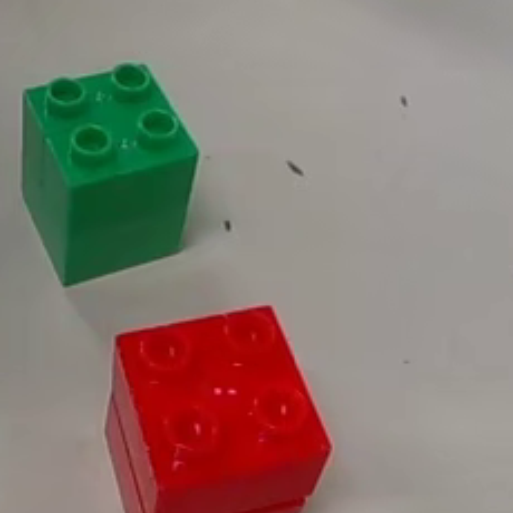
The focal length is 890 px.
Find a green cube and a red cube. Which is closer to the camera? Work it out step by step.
Green cube: pixel (110, 155), depth ≈ 18.0 cm
Red cube: pixel (219, 442), depth ≈ 14.2 cm
Depths: 14.2 < 18.0
Closer: red cube
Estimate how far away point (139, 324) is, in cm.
19.6
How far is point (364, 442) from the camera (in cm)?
18.1
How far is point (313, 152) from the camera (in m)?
0.235
